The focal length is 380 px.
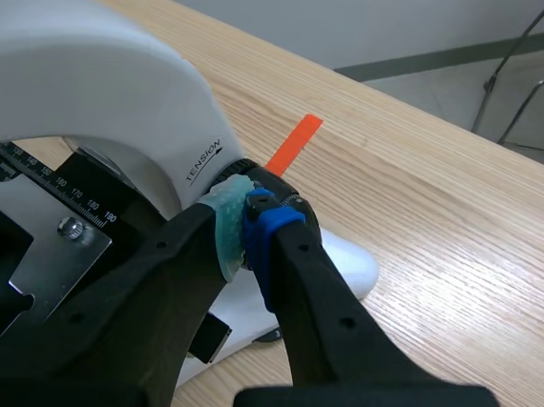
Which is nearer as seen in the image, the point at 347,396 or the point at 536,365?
the point at 347,396

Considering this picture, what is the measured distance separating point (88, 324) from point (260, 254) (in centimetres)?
5.3

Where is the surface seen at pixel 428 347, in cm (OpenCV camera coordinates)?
(12.5, 11.5, 29.5)

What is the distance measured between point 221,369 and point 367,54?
1315 millimetres

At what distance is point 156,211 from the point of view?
180mm

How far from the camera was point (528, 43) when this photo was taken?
1476 millimetres

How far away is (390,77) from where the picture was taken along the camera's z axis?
1.50 m

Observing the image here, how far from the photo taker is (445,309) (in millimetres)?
306

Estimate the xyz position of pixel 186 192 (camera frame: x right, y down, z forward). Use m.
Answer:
(-0.041, -0.006, 0.181)

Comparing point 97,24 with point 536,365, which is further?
point 536,365

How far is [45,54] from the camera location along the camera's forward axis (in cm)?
9.5

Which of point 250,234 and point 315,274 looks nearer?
point 315,274

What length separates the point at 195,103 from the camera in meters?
0.16

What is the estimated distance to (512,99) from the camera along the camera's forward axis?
144.3 centimetres

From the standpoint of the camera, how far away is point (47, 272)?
0.14 metres

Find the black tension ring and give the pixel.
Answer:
(238, 168)

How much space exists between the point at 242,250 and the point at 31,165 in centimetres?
11.1

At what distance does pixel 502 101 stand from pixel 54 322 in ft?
5.67
